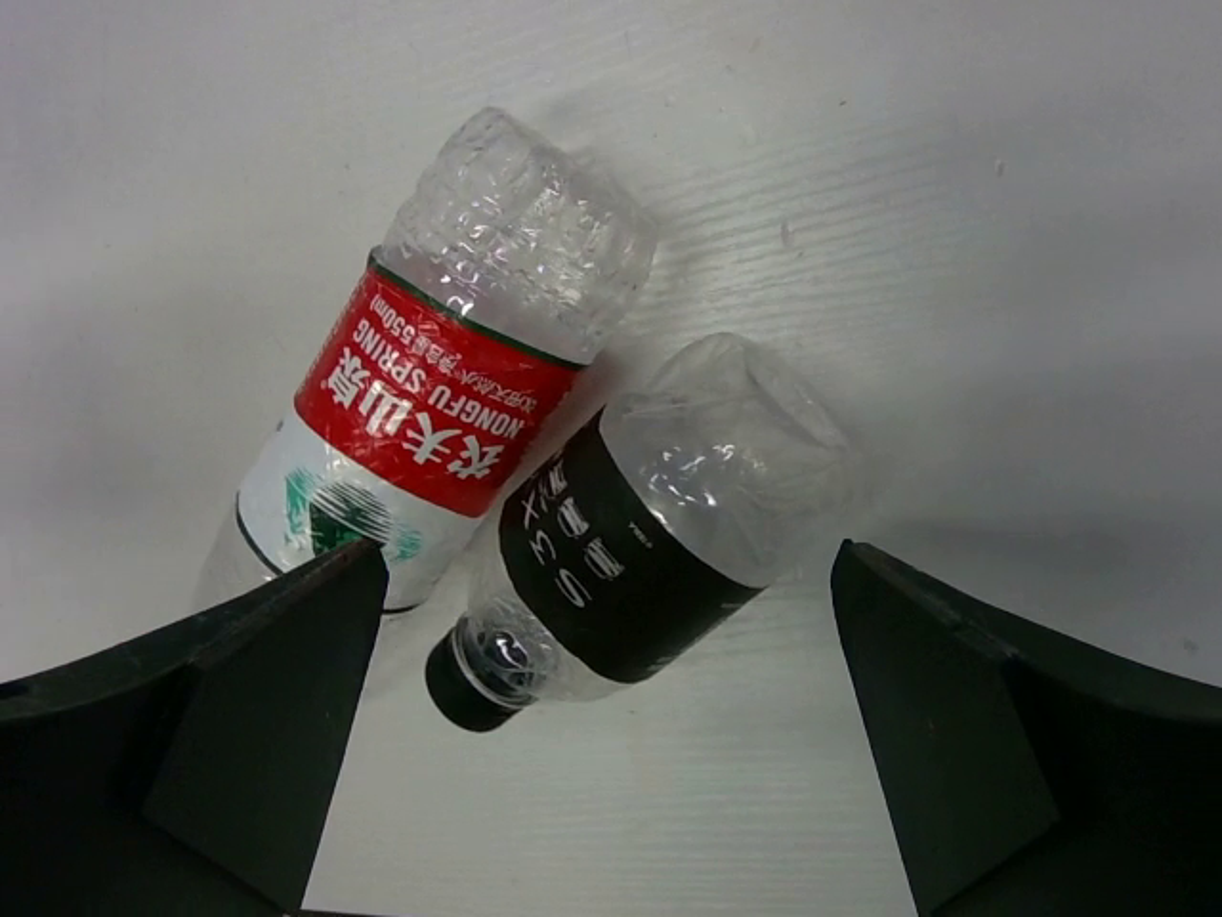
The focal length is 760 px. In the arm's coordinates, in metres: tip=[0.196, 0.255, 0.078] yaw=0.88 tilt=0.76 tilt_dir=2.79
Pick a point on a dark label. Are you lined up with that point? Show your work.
Dark label: pixel (600, 572)
Going straight down, the gripper lands at: (634, 535)
Offset right in the picture ~ -0.008 m
Offset up in the picture ~ -0.009 m
Picture right, in the arm's axes = (cos(yaw), sin(yaw)) = (cos(0.88), sin(0.88)) = (0.637, 0.771)
Picture up, in the arm's axes = (-sin(yaw), cos(yaw)) = (-0.771, 0.637)
Move = offset right * picture right + offset up * picture up = -0.008 * (0.637, 0.771) + (-0.009) * (-0.771, 0.637) = (0.002, -0.012) m
New position = tip + move = (0.196, 0.255) + (0.002, -0.012) = (0.198, 0.243) m
Distance to move = sqrt(0.002**2 + (-0.012)**2) = 0.012 m
Lined up (within 0.02 m)? 0.012 < 0.02, so yes
